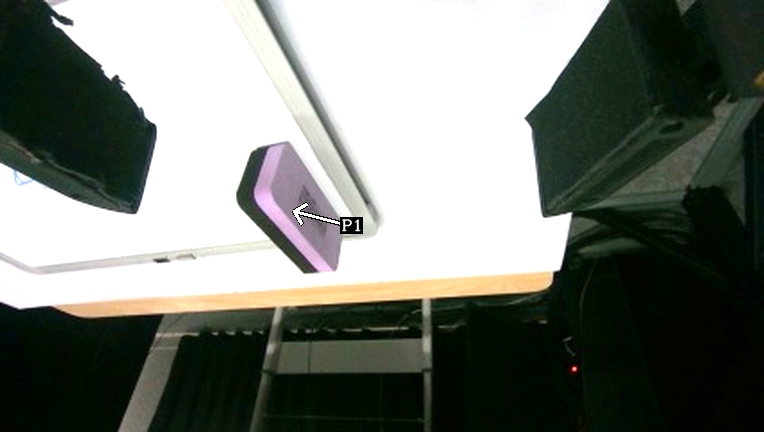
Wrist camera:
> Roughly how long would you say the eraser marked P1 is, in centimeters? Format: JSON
{"estimate_cm": 11.0}
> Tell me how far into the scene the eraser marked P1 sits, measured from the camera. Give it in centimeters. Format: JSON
{"estimate_cm": 27.1}
